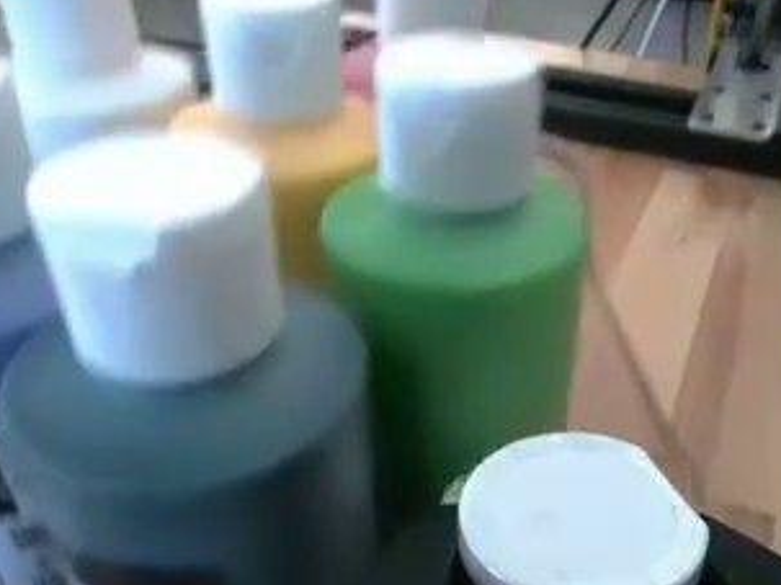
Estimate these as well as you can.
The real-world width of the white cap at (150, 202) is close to 25 mm.
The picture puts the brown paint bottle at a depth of 91 mm.
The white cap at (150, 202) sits 94 mm from the camera.
